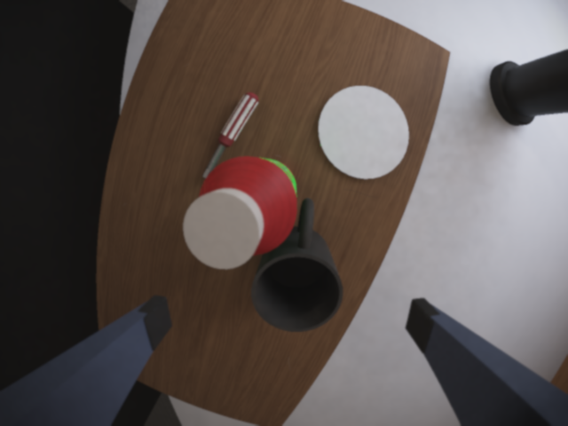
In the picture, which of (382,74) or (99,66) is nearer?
(382,74)

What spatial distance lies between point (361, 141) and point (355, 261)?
13.1 cm

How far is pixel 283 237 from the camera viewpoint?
141mm

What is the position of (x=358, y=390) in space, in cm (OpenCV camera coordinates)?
(11.8, 28.0, 31.6)

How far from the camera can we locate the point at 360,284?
0.278 meters

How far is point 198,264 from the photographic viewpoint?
281 millimetres

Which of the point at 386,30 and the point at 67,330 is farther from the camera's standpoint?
the point at 67,330

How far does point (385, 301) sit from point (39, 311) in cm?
66.6

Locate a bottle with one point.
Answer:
[236,216]

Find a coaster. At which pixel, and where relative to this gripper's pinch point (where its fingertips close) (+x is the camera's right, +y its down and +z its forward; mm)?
(363, 132), offset (79, -126, 144)

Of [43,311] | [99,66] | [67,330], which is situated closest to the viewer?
[43,311]

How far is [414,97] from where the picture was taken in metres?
0.233

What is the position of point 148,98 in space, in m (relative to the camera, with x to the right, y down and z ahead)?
(-0.158, -0.133, 0.245)

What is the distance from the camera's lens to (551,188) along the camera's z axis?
240mm

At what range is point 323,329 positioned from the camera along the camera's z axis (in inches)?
11.49

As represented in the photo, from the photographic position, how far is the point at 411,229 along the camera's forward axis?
0.864ft

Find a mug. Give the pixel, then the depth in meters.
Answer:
(298, 280), 0.275 meters

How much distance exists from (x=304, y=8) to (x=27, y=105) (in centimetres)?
55.0

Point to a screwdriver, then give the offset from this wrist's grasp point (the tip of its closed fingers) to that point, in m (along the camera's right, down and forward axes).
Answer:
(232, 128), offset (-0.052, -0.127, 0.138)

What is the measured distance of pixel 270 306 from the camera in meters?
0.220

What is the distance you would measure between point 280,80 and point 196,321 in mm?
308
